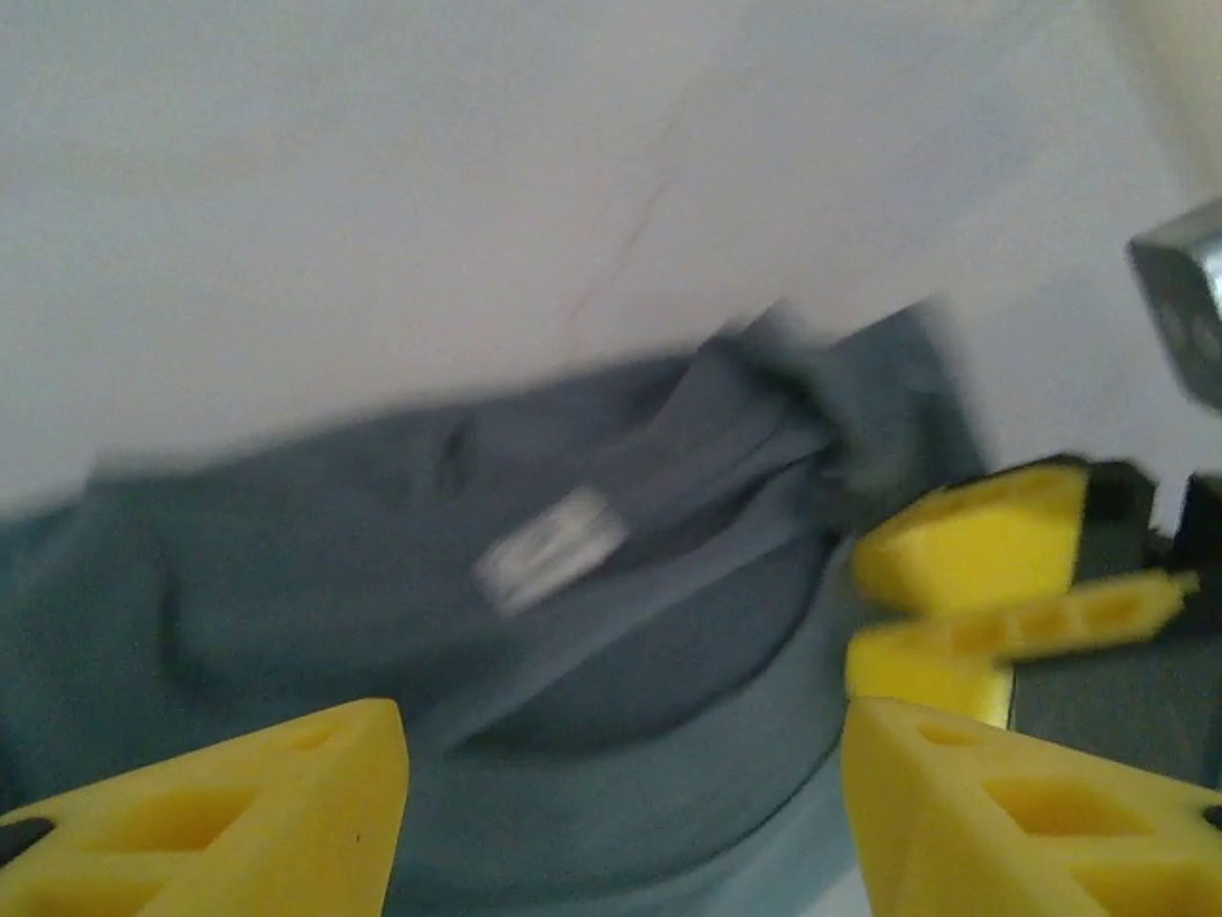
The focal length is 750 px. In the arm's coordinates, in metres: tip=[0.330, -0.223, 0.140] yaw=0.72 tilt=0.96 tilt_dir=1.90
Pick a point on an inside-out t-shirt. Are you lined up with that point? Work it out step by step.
Inside-out t-shirt: pixel (382, 574)
Going straight down, the gripper lands at: (426, 761)
Offset right in the picture ≈ -0.012 m
Offset up in the picture ≈ 0.045 m
Picture right, in the arm's axes = (cos(yaw), sin(yaw)) = (cos(0.72), sin(0.72)) = (0.752, 0.659)
Picture up, in the arm's axes = (-sin(yaw), cos(yaw)) = (-0.659, 0.752)
Move = offset right * picture right + offset up * picture up = -0.012 * (0.752, 0.659) + 0.045 * (-0.659, 0.752) = (-0.039, 0.026) m
Target = tip + move = (0.330, -0.223) + (-0.039, 0.026) = (0.291, -0.197) m
Length of the move = sqrt((-0.039)^2 + 0.026^2) = 0.047 m
Lined up (within 0.02 m)? 0.047 >= 0.02, so no
